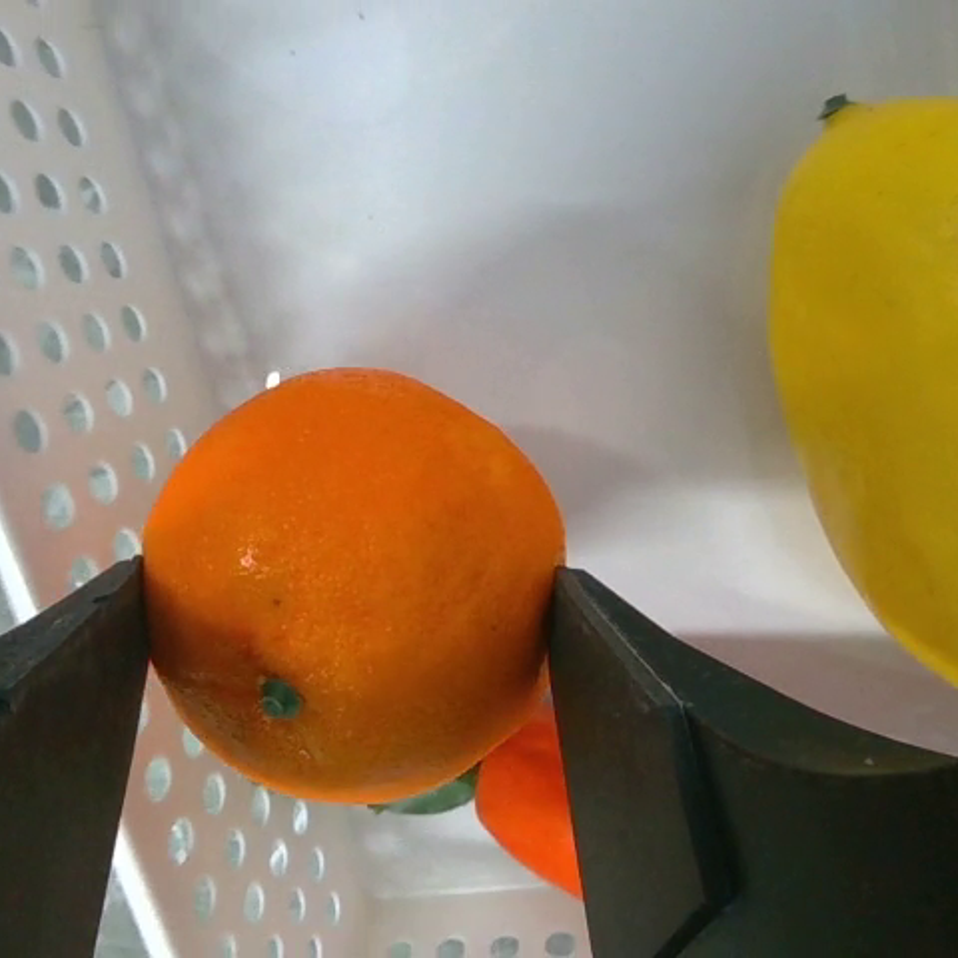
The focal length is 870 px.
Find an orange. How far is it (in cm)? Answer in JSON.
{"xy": [354, 527], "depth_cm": 12.6}
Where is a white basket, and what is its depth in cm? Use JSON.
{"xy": [442, 190], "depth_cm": 19.9}
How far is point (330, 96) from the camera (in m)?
0.199
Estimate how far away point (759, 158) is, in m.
0.184
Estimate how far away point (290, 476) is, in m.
0.130
